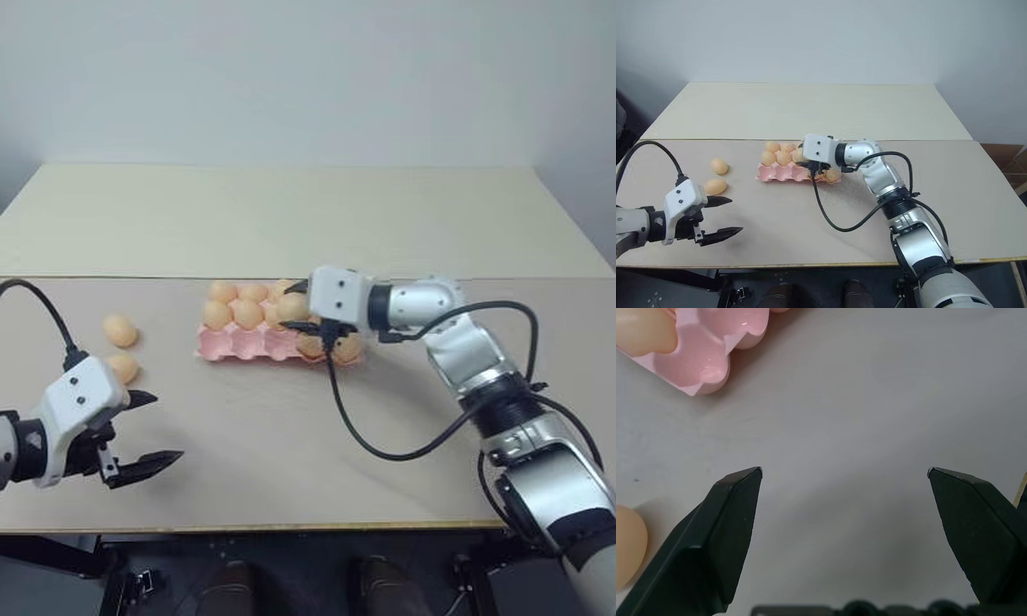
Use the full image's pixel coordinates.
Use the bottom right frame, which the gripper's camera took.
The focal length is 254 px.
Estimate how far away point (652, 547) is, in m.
0.15
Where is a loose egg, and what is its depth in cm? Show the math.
Pixel: (629, 542)
Opposite edges: (632, 509), (632, 578)
Apparent span = 578 - 509 = 69 px
Physical span ≈ 3.8 cm
Depth = focal length * physical span / apparent span = 254 * 3.8 / 69 = 14.0 cm
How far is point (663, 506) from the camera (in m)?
0.15
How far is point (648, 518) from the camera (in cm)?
15.3
